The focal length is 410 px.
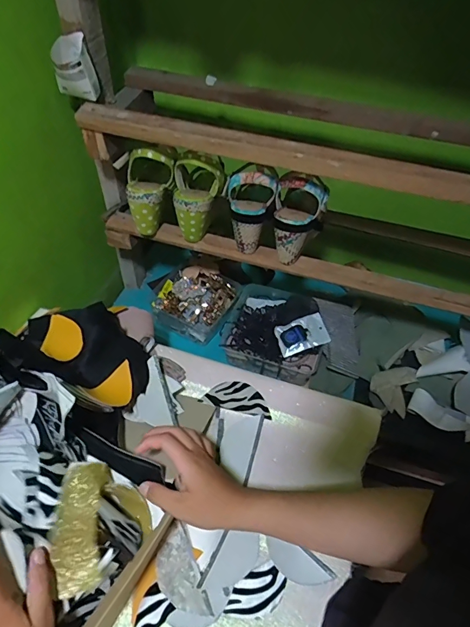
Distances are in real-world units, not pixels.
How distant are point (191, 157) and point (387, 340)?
0.57m

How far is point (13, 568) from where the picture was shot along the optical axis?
1.170ft

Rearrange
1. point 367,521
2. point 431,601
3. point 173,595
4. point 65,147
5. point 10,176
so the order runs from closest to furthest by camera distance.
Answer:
point 431,601 → point 367,521 → point 173,595 → point 10,176 → point 65,147

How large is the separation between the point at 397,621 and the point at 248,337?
1.978 ft

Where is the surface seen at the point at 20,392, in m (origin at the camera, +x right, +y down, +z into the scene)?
(-0.255, 0.094, 0.489)

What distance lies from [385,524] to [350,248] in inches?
29.25

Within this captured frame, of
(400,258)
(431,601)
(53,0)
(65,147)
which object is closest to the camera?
(431,601)

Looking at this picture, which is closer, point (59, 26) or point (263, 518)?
point (263, 518)

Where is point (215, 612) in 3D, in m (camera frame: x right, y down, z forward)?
(-0.023, 0.351, 0.482)

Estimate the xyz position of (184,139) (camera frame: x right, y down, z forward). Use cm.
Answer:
(-7.1, -24.4, 57.5)

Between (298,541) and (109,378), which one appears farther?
(109,378)

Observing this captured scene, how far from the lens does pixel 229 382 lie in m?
0.67

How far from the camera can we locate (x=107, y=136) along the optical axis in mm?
634

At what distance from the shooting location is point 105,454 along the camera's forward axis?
48.3cm

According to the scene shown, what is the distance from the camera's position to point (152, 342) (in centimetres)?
67.4

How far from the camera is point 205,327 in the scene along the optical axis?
0.86 m

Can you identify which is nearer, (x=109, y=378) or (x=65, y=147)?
(x=109, y=378)

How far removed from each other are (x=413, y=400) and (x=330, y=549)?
1.550 ft

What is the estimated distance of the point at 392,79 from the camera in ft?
2.39

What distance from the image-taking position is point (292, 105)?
0.64 m

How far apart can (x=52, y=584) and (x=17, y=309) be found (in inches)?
17.95

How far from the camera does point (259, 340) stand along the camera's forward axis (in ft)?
2.71

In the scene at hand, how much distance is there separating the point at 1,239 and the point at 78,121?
0.706ft
